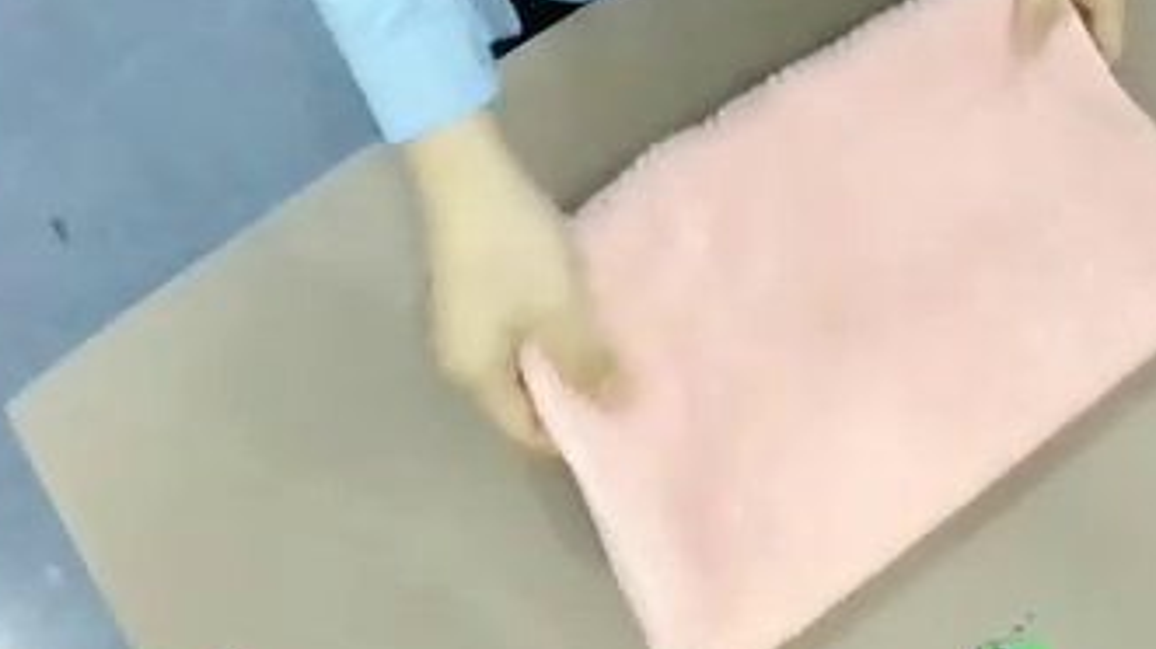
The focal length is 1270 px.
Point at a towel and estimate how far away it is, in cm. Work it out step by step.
Position in the image: (916, 249)
Edges: (703, 123), (986, 487)
Span in the image = √((986 − 703)² + (487 − 123)²) = 461 px
Physical span ≈ 25.0 cm
Distance from the camera = focal length × physical span ÷ span in the image = 1270 × 25.0 ÷ 461 = 68.9 cm
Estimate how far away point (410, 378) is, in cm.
69.0
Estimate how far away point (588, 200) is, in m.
0.718
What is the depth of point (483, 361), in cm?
56.9
